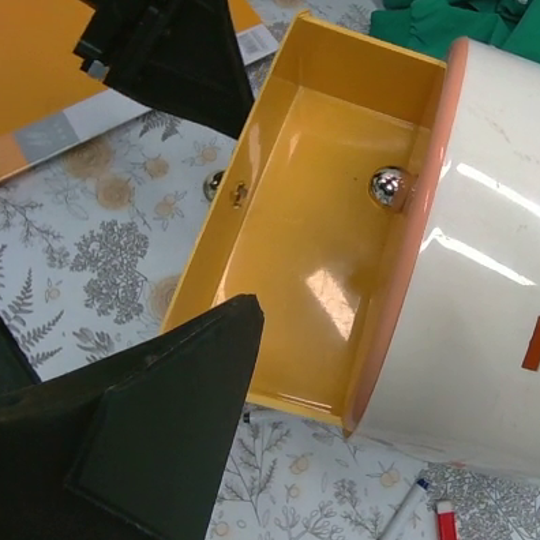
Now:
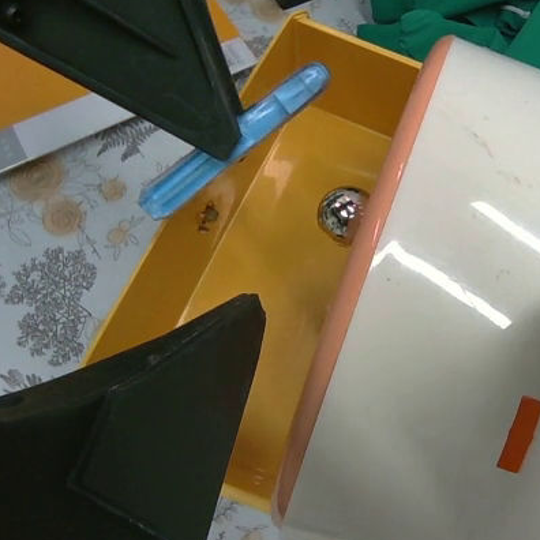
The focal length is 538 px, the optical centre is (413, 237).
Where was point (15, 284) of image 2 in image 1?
[78, 253]
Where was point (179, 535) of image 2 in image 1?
on the gripper
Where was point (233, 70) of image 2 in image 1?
[258, 56]
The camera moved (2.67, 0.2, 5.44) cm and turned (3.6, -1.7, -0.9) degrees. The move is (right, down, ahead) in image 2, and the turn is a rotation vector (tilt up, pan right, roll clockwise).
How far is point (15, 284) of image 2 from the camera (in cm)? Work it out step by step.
Match in image 1: (78, 253)
Lens distortion: too large to triangulate
Depth ≈ 37.3 cm
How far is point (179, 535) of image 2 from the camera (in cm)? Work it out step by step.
Match in image 1: it moves with the camera, so can't triangulate
Depth ≈ 9.7 cm
